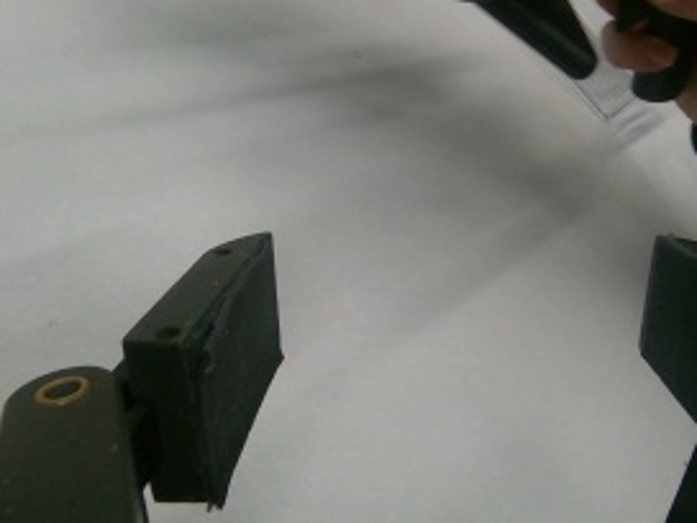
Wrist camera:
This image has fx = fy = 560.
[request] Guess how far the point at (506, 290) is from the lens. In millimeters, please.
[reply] ~242 millimeters
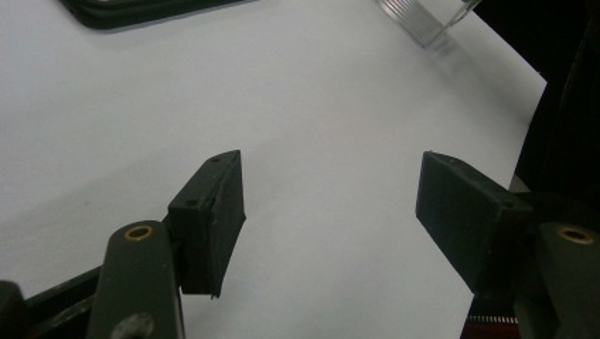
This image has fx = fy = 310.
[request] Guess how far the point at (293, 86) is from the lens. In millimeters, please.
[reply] ~224 millimeters
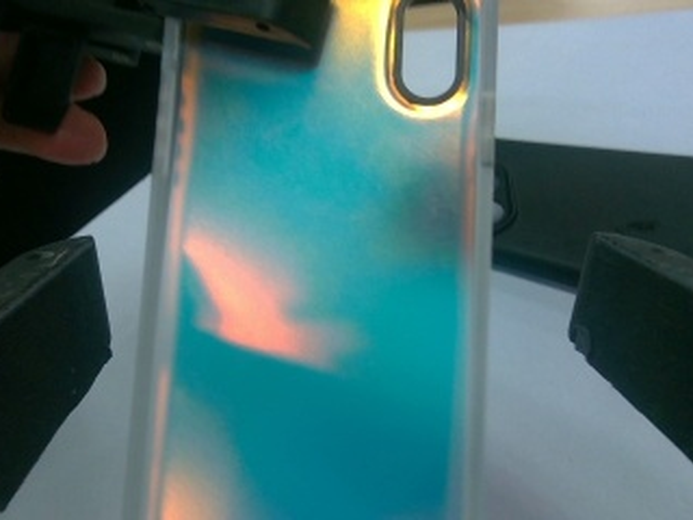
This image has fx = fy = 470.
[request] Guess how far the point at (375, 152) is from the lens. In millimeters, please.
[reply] ~108 millimeters
